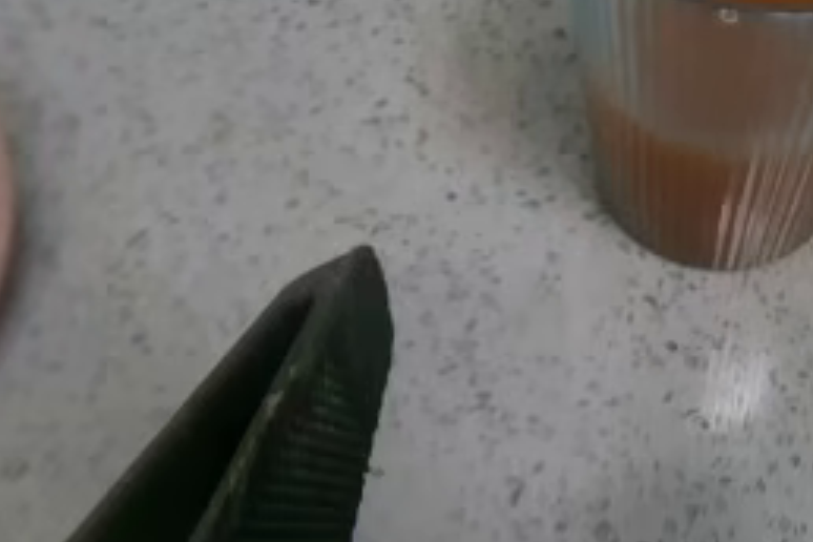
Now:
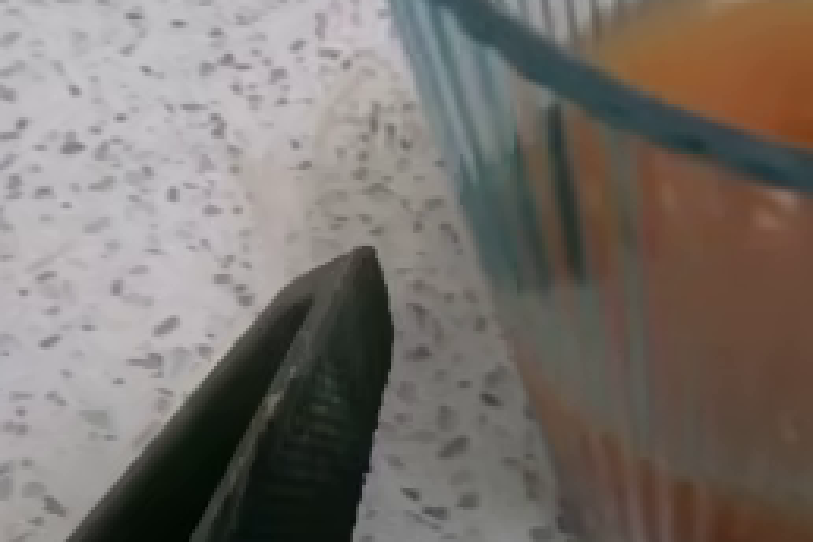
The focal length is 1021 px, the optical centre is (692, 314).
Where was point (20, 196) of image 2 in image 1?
[287, 29]
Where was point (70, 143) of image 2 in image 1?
out of view
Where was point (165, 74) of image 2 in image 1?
out of view
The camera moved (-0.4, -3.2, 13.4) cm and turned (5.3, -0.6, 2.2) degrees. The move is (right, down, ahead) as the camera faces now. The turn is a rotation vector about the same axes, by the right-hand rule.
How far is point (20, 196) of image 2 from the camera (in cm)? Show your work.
Same point in image 1: (287, 29)
Lens distortion: too large to triangulate
Estimated depth ≈ 17.2 cm
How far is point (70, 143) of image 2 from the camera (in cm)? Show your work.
Same point in image 1: out of view, so can't triangulate
Estimated depth ≈ 17.9 cm
